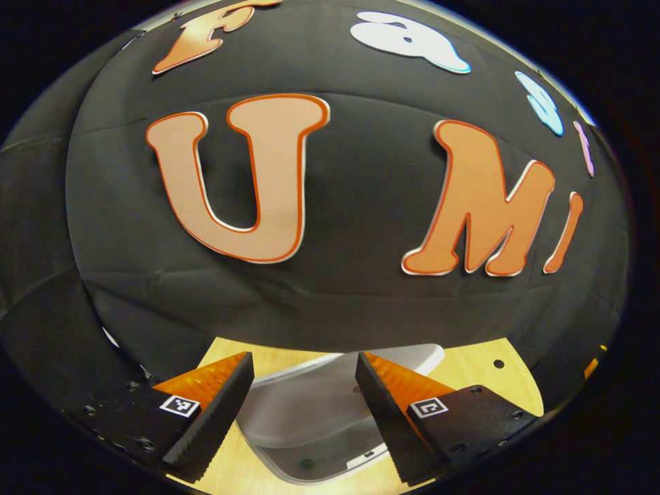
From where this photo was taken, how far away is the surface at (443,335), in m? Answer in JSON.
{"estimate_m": 0.516}

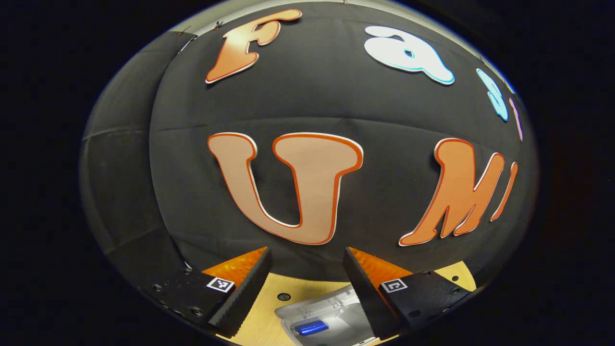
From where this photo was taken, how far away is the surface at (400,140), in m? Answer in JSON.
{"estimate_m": 0.236}

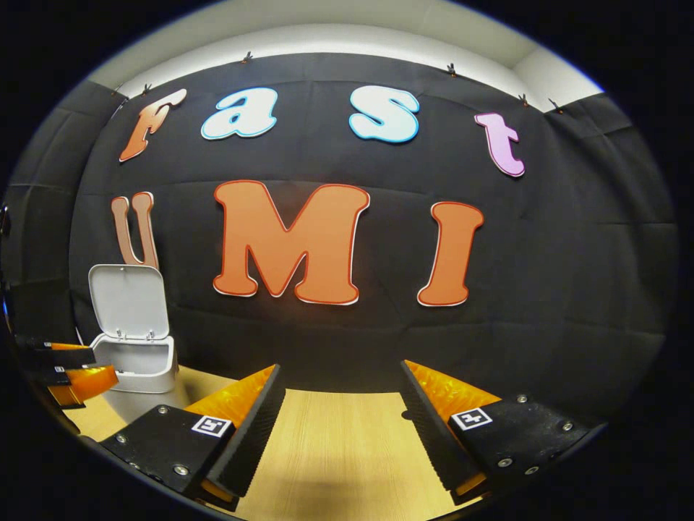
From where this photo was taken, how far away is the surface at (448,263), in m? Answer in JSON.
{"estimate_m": 0.564}

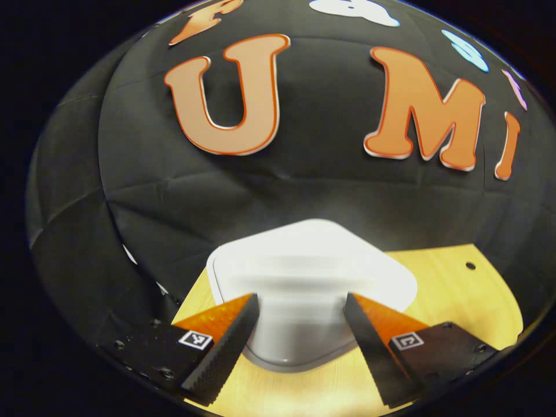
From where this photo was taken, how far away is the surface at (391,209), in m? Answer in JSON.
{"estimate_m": 0.423}

